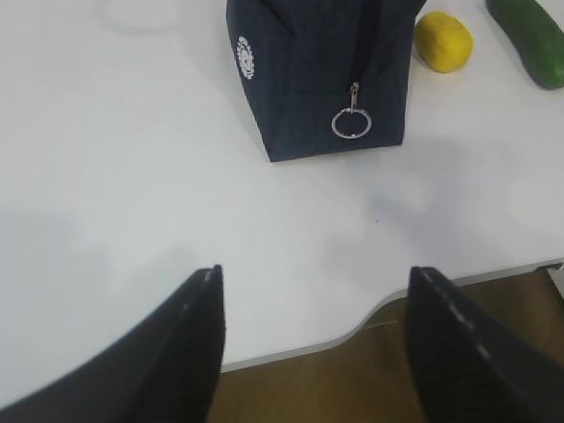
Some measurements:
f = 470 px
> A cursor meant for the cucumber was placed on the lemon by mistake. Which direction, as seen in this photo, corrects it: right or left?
right
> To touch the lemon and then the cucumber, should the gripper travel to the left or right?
right
